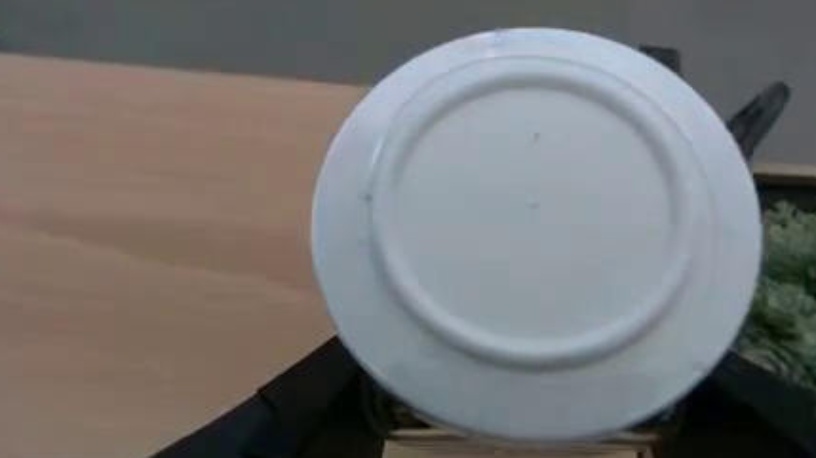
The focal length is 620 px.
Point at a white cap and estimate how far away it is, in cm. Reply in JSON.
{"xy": [539, 229], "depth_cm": 6.1}
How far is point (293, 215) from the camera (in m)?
0.18
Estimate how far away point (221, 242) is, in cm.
17.5
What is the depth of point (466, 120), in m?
0.06
